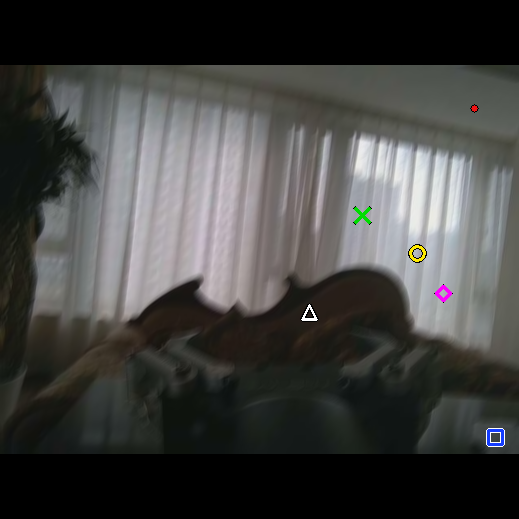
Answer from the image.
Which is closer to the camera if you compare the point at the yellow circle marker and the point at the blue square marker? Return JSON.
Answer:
{"result": "point at the blue square marker"}
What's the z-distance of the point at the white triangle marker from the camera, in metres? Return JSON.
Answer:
{"result_m": 1.86}
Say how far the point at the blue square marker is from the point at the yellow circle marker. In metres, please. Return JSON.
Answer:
{"result_m": 2.45}
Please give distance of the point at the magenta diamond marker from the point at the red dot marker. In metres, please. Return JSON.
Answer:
{"result_m": 1.46}
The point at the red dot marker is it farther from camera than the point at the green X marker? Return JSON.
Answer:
{"result": false}
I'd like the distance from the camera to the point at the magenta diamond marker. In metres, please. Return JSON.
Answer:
{"result_m": 2.76}
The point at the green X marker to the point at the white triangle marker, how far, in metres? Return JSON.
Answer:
{"result_m": 1.16}
